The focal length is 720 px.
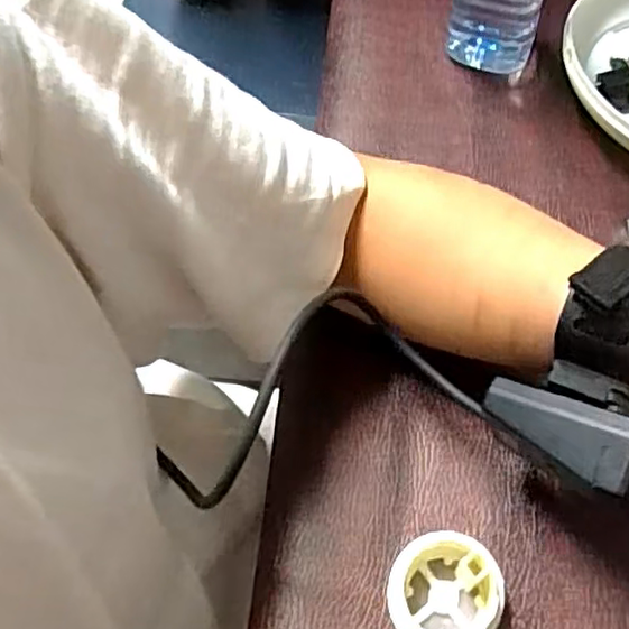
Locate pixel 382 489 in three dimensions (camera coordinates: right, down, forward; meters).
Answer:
(0.034, 0.082, 0.347)

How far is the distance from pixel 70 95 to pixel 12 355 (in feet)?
0.238

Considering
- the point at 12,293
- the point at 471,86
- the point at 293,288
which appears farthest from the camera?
the point at 471,86

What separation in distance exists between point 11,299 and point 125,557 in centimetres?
9.5

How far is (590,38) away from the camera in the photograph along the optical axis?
49.4cm

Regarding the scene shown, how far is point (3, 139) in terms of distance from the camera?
206 mm

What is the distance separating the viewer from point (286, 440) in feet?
1.207

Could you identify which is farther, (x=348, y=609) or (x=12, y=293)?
(x=348, y=609)

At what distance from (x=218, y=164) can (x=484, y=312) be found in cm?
13.0

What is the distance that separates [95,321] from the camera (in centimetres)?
25.3

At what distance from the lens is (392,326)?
332 millimetres

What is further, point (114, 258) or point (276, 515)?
point (276, 515)

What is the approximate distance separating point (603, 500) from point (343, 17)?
374mm

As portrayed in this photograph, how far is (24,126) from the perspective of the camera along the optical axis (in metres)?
0.207

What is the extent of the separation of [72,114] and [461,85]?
34.3 centimetres

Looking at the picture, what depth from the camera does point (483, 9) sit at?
45.4 cm

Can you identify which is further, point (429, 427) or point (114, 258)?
point (429, 427)

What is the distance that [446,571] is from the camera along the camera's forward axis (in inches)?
12.70

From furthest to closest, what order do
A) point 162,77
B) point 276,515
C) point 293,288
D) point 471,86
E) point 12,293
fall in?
point 471,86, point 276,515, point 293,288, point 162,77, point 12,293

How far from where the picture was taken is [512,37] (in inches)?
18.08

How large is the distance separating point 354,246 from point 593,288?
4.27 inches

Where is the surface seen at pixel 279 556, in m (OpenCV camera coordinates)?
(-0.013, 0.106, 0.337)

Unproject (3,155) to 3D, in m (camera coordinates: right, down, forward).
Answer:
(-0.081, -0.043, 0.206)
